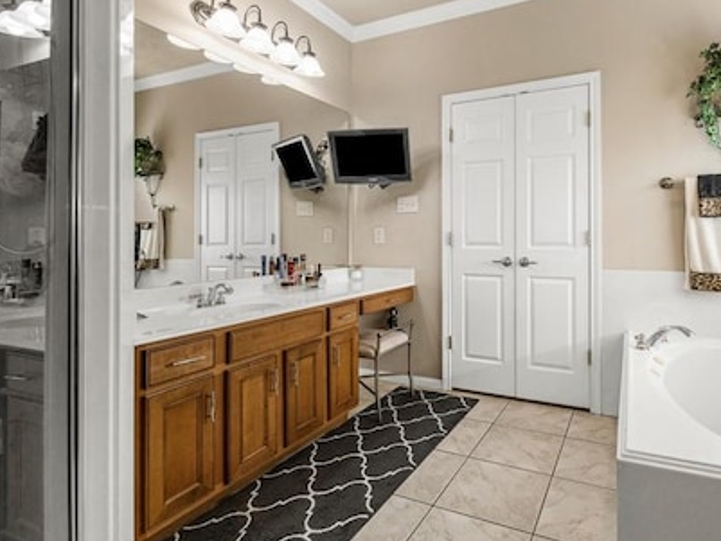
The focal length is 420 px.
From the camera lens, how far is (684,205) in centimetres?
212

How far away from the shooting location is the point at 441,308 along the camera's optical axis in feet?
10.1

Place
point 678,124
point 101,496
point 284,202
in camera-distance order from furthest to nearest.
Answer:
point 284,202 → point 678,124 → point 101,496

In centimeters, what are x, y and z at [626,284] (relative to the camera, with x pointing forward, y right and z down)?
(237, 164, 9)

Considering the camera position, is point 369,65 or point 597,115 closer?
point 597,115

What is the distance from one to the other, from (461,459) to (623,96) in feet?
7.50

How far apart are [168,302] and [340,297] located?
33.6 inches

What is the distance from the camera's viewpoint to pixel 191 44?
89.3 inches

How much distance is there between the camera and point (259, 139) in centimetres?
274

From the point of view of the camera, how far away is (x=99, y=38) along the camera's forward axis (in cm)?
139

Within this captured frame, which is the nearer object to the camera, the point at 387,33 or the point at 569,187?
the point at 569,187

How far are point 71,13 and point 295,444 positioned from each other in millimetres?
1963

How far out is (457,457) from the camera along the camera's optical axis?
2.20m

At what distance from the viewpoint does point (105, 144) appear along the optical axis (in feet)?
4.64

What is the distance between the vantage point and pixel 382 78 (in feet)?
10.6

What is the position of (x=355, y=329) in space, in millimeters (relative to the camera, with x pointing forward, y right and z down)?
(2671, 2, 344)

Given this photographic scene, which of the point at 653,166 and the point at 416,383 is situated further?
the point at 416,383

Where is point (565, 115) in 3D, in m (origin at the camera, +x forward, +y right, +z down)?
(2.47, 1.34, -1.00)

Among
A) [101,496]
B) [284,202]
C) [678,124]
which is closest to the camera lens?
[101,496]

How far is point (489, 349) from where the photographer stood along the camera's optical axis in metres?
2.91

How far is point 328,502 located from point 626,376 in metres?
1.38

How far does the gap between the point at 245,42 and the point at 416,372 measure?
2479 mm

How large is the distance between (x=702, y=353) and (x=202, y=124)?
9.56 ft
